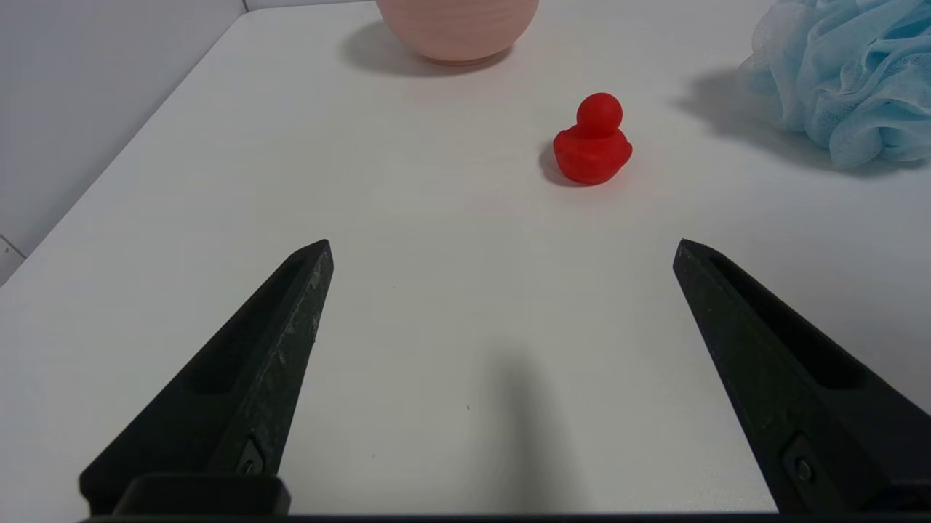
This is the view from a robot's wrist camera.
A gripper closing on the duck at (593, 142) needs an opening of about 4.7 centimeters.
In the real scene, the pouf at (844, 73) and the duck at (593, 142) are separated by 13.8 centimeters, point to point.
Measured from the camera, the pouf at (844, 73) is 25.0 centimeters away.
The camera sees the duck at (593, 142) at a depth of 26.0 centimeters.
